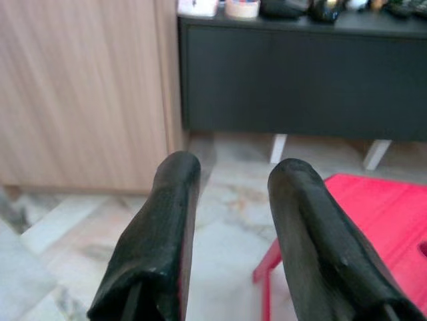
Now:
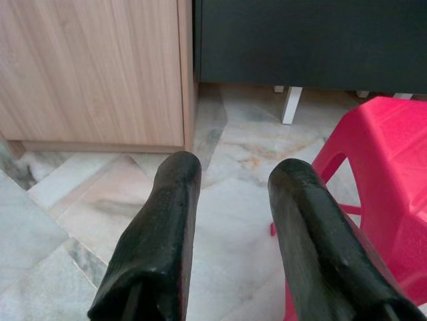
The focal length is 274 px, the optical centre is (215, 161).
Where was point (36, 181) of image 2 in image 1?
[29, 225]
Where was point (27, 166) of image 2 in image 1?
[22, 209]
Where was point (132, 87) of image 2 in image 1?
[122, 141]
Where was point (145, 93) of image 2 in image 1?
[134, 146]
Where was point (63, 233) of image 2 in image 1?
[52, 280]
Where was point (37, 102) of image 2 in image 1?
[33, 153]
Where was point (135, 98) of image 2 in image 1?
[125, 150]
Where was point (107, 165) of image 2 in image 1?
[99, 208]
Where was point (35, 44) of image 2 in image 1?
[32, 105]
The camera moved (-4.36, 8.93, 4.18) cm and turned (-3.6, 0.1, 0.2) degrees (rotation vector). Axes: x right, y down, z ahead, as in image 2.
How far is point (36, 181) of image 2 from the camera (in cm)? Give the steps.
Match in image 1: (29, 225)
Lens distortion: small
Without the rotation = (29, 225) rotated by (3.6, -0.1, -0.2) degrees = (31, 208)
Parallax in y = 208 − 181 = 27 px
Pixels from centre = 208 − 161 = 47 px
Depth = (focal length × move down − pixels from centre × move ahead) / parallax = (274 × 8.93 − 47 × 4.18) / 27 = (2446.82 − 196.46) / 27 = 2250.36 / 27 = 83.3 cm
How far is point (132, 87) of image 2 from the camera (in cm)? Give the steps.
Match in image 1: (122, 141)
Lens distortion: small
Without the rotation = (122, 141) rotated by (3.6, -0.1, -0.2) degrees = (121, 124)
Parallax in y = 124 − 87 = 37 px
Pixels from centre = 124 − 161 = -37 px
Depth = (focal length × move down − pixels from centre × move ahead) / parallax = (274 × 8.93 − (-37) × 4.18) / 37 = (2446.82 − (-154.66)) / 37 = 2601.48 / 37 = 70.3 cm
